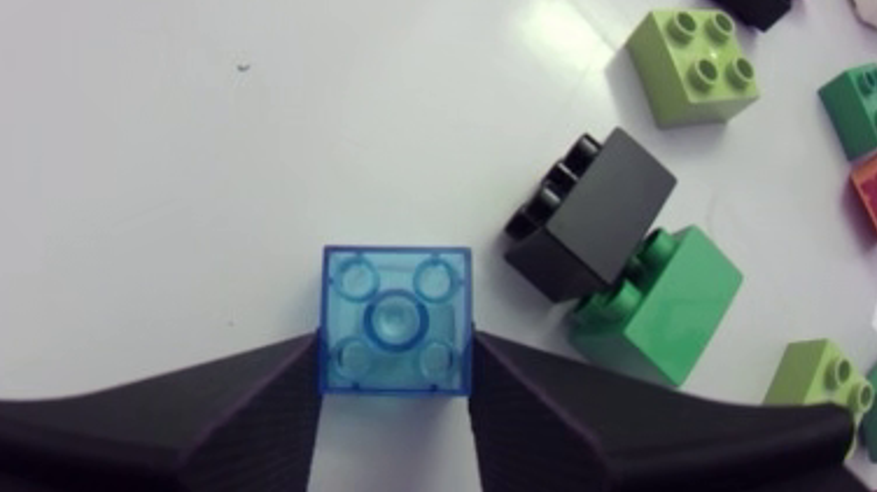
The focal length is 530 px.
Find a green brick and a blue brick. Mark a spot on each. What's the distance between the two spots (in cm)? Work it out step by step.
Green brick: at (698, 73), depth ≈ 12.5 cm
Blue brick: at (397, 290), depth ≈ 10.7 cm
Offset across the image ≈ 9.9 cm
Depth offset = 12.5 − 10.7 = 1.8 cm
Distance = √(offset across the image² + depth offset²) = √(9.9² + 1.8²) = 10.1 cm
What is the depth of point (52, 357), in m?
0.116
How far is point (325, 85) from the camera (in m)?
0.141
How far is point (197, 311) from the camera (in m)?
0.122
